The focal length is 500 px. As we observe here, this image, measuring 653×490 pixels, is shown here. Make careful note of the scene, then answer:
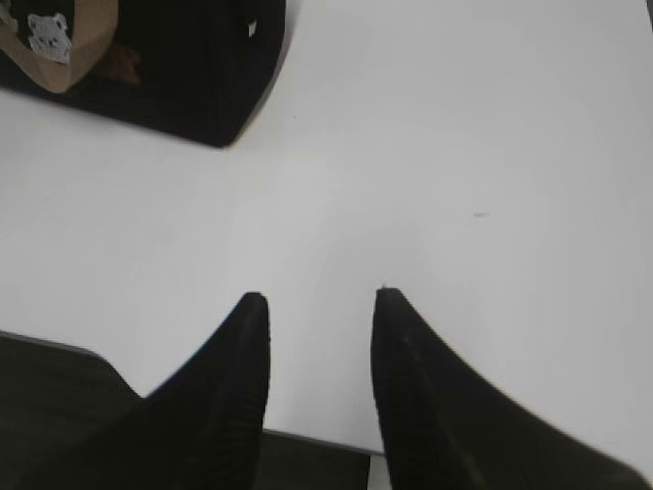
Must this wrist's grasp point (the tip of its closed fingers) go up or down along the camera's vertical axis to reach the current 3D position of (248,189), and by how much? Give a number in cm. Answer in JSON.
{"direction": "up", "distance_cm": 5.4}

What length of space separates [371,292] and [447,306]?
0.054 metres

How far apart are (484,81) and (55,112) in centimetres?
36.6

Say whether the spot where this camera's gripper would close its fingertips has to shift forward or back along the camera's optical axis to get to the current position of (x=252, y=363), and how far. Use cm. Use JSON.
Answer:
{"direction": "back", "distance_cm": 3.0}

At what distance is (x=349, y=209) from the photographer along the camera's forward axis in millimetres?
384

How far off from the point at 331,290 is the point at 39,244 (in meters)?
0.207

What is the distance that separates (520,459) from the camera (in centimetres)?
6.0

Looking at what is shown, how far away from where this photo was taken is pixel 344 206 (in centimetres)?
38.4

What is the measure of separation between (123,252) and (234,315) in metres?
0.282

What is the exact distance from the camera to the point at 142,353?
0.323 metres

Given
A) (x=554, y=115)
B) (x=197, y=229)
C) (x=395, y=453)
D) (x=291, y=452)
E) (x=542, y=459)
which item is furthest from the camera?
(x=554, y=115)

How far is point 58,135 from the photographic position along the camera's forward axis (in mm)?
398

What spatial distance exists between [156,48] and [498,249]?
0.925 feet

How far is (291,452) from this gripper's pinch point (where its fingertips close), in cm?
21.2

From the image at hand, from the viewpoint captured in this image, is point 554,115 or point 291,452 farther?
point 554,115

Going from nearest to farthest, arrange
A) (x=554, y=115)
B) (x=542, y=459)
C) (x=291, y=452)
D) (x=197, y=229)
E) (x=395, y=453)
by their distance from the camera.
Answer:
(x=542, y=459)
(x=395, y=453)
(x=291, y=452)
(x=197, y=229)
(x=554, y=115)

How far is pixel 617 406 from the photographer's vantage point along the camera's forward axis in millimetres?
327

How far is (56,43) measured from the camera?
1.154 feet

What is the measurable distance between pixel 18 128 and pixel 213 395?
0.408 m

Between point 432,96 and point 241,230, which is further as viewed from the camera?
point 432,96

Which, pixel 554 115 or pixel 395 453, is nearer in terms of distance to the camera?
pixel 395 453

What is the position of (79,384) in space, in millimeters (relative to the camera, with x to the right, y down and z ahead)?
(-159, 101, 321)

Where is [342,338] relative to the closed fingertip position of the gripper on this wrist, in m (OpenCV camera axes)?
(0.010, 0.050, 0.215)

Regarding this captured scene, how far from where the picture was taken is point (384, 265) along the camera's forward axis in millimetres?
363

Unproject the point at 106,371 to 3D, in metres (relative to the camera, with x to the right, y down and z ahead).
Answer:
(-0.141, 0.092, 0.321)

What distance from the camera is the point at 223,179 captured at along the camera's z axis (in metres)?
0.389

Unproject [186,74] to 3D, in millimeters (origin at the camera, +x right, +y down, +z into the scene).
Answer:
(-100, -107, 353)
